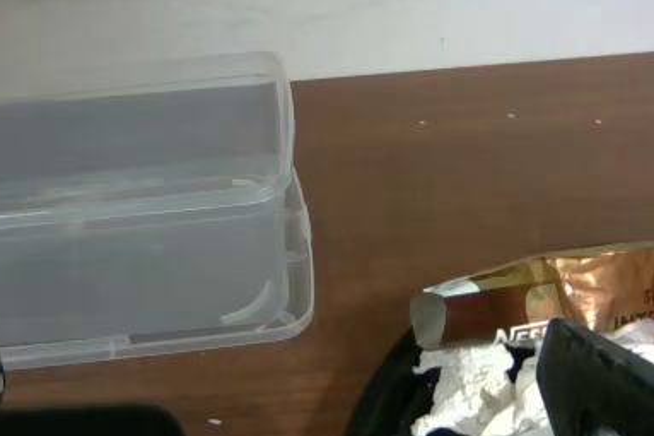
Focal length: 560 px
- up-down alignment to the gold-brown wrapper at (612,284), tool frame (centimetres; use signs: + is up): -9.9
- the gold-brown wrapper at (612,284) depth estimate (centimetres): 26.3
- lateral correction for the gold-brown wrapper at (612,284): right
